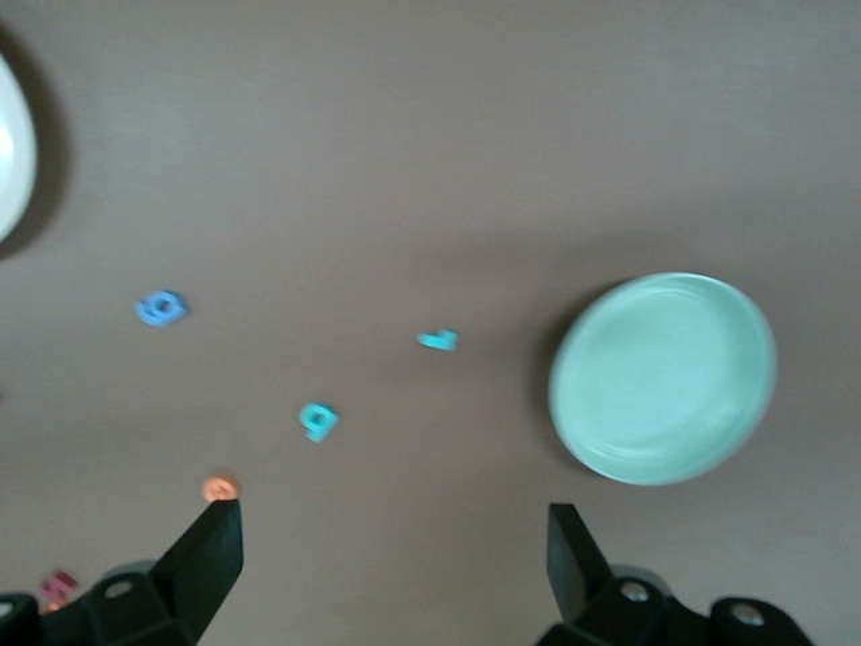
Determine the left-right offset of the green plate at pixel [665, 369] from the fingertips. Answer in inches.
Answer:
Right by 8.8 inches
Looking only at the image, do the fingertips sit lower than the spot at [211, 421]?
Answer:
Yes
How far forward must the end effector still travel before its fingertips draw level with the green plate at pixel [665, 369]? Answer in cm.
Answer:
30.5 centimetres
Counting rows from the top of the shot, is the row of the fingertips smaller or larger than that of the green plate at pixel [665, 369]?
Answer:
Larger
